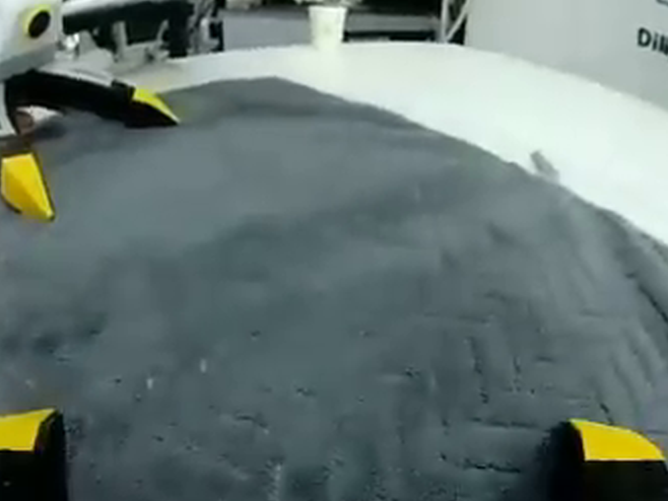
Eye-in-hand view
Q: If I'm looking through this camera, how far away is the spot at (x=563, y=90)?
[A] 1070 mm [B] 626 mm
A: B
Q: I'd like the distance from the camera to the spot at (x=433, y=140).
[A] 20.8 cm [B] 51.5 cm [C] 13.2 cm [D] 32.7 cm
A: D
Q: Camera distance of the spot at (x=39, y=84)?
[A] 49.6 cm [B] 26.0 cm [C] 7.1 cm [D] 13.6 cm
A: B
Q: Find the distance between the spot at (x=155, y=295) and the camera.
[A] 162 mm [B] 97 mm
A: A
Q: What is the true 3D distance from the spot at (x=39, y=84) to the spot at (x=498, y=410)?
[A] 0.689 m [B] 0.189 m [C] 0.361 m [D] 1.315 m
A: C
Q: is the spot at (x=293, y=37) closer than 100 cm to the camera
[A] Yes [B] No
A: B
